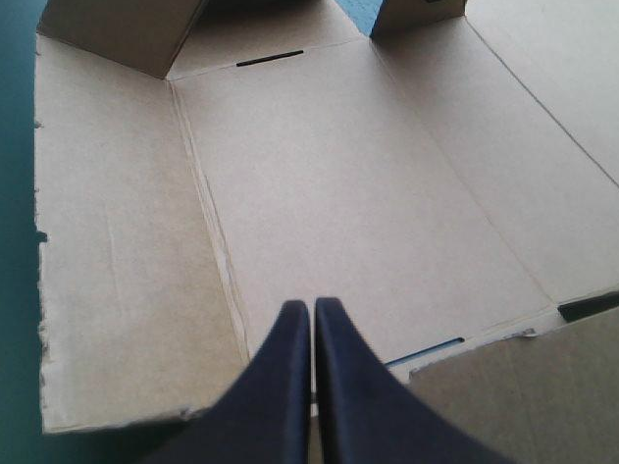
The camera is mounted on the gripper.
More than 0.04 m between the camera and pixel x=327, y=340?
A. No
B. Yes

B. Yes

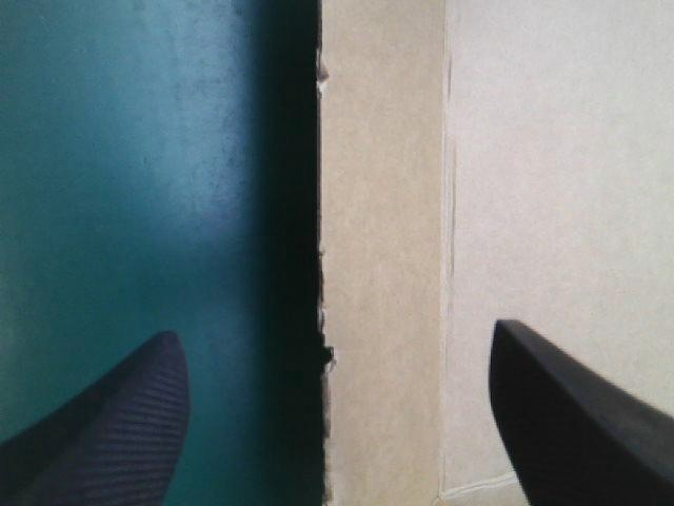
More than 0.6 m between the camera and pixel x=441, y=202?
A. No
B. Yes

A. No

